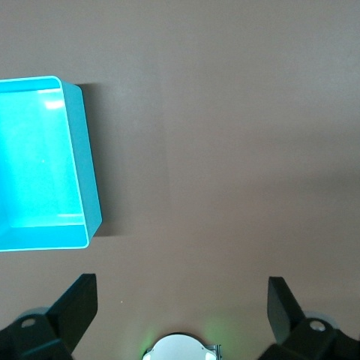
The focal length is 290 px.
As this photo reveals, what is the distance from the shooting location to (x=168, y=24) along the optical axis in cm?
55.8

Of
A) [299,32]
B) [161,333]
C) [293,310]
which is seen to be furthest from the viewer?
[161,333]

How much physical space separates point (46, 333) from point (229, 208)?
1.819ft

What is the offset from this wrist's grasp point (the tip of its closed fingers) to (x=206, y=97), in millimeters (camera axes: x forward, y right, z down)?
(420, 52, -229)

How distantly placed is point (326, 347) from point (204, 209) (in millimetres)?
552

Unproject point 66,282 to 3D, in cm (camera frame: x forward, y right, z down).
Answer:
(72.4, -27.4, 25.0)

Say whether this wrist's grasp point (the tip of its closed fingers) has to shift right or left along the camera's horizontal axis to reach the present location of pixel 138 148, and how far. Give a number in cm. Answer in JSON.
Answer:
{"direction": "left", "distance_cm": 8.9}

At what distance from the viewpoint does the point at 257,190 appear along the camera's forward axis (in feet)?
2.033

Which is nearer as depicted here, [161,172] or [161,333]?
[161,172]

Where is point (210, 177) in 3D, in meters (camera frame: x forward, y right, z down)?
(0.623, 0.066, -0.006)

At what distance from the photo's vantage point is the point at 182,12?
550 millimetres

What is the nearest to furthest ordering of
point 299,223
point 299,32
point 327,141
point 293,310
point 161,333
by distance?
point 293,310 < point 299,32 < point 327,141 < point 299,223 < point 161,333

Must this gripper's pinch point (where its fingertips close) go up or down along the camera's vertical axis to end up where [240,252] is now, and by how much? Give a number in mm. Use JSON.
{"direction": "down", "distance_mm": 103}

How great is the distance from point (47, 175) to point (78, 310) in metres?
0.588

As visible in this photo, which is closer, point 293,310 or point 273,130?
point 293,310

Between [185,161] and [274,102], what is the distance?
21.6 cm

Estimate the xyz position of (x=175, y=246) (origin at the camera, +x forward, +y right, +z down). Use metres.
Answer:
(0.672, -0.009, 0.155)

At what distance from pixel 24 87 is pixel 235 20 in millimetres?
420

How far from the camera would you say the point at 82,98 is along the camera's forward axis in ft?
2.000

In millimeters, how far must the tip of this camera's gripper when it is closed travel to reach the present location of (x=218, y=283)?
559

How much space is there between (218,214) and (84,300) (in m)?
0.520

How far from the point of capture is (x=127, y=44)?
575 mm

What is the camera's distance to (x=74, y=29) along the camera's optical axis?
579 mm

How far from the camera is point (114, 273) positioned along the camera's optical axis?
705mm

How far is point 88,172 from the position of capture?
0.620m

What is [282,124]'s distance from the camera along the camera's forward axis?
0.580m
